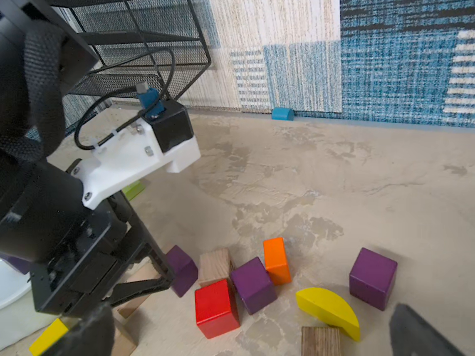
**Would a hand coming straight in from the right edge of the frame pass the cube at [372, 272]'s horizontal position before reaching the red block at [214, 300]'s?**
Yes.

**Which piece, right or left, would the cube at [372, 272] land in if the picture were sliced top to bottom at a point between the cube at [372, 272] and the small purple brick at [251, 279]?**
Right.

